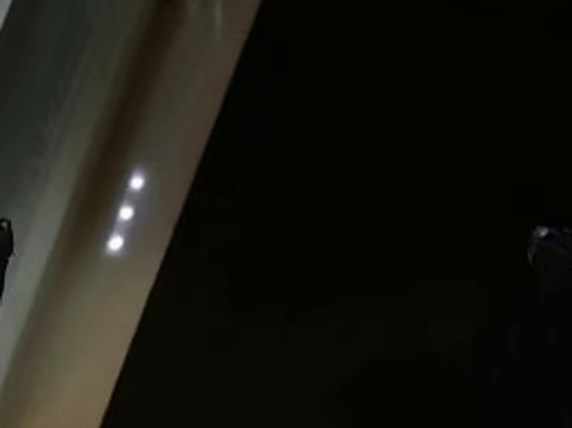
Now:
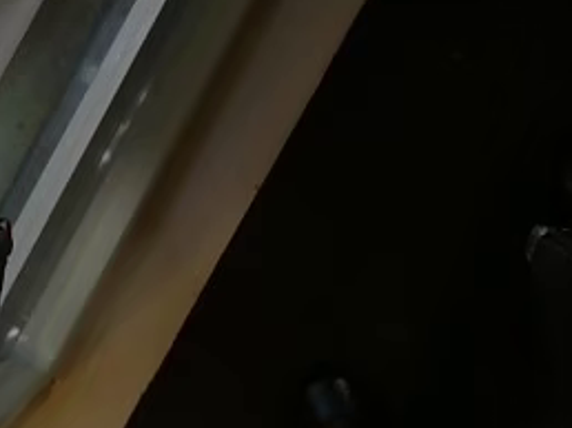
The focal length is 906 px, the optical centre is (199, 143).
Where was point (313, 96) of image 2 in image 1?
[213, 130]
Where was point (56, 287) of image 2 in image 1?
out of view
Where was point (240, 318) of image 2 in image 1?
[174, 355]
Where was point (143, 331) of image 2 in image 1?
[81, 382]
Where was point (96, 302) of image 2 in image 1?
[32, 360]
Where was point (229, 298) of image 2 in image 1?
[160, 337]
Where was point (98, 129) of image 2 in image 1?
out of view
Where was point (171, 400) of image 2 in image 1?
out of view
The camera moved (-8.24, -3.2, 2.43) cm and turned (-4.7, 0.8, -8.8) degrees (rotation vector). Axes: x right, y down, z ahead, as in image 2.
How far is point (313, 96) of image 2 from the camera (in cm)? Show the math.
Same point in image 1: (213, 130)
Lens distortion: small
Without the rotation = (213, 130) rotated by (4.7, -0.8, 8.8) degrees = (208, 57)
Parallax in x = 208 - 313 = -105 px
Pixels from centre = 208 - 199 = 9 px
Depth = (focal length × move right - pixels from centre × move ahead) / parallax = (906 × (-8.24) - 9 × 2.43) / (-105) = (-7465.44 - 21.87) / (-105) = -7487.31 / (-105) = 71.3 cm
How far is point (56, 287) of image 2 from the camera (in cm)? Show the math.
Same point in image 1: out of view, so can't triangulate
Depth by eye ≈ 61.0 cm
